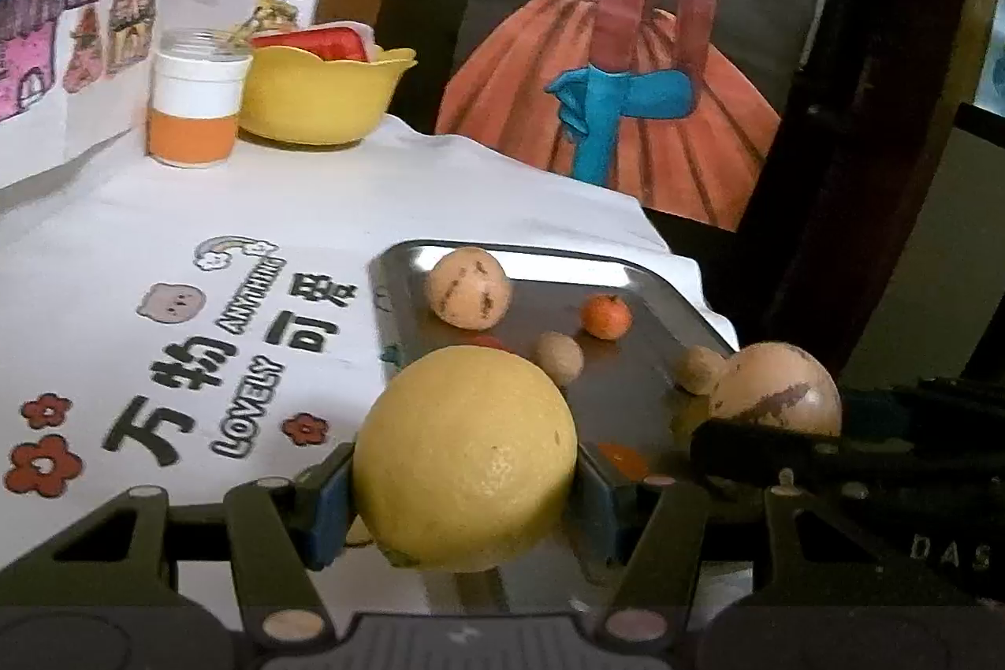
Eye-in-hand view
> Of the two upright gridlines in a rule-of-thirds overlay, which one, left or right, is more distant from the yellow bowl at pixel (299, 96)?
right
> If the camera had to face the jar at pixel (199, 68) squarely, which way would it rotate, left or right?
left
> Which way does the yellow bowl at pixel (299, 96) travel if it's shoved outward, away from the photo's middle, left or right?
left
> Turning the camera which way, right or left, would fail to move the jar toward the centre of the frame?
right
